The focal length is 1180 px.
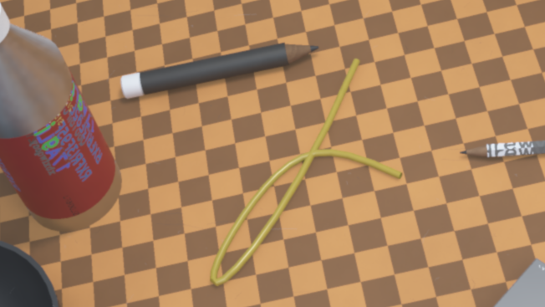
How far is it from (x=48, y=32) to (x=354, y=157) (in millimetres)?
260

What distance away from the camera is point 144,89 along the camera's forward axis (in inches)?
30.89

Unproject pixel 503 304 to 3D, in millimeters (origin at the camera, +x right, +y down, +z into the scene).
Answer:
(123, 80, 627)

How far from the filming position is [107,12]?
2.778 ft

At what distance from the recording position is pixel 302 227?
2.331 feet

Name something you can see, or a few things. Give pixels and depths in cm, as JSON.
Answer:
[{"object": "marker", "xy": [212, 69], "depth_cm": 77.9}, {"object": "bottle", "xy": [33, 117], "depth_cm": 65.1}]

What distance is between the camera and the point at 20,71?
0.639 meters

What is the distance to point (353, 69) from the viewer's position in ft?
2.523

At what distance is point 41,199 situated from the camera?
2.335 feet

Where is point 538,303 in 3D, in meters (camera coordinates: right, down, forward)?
(0.140, 0.079, 0.624)

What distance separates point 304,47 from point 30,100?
0.683ft

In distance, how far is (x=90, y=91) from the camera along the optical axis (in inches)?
31.72

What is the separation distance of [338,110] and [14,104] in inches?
8.53

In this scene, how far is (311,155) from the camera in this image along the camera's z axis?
73.5 centimetres
